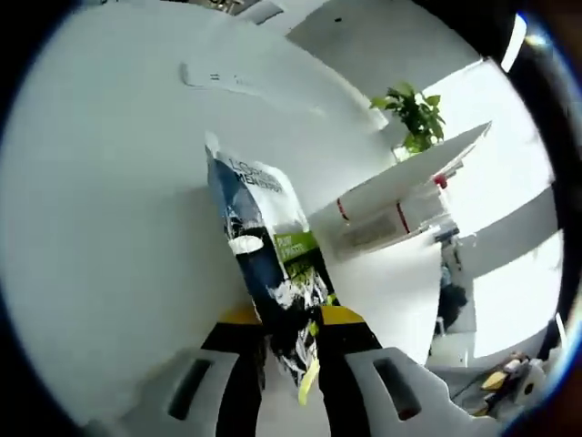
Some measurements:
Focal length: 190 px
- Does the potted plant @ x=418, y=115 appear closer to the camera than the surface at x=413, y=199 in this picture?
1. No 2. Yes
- 1. No
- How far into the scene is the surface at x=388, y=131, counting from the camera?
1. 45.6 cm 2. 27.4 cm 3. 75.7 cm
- 3. 75.7 cm
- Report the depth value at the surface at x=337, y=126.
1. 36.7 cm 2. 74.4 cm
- 1. 36.7 cm
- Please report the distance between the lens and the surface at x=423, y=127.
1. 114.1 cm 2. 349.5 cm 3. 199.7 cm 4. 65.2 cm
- 4. 65.2 cm
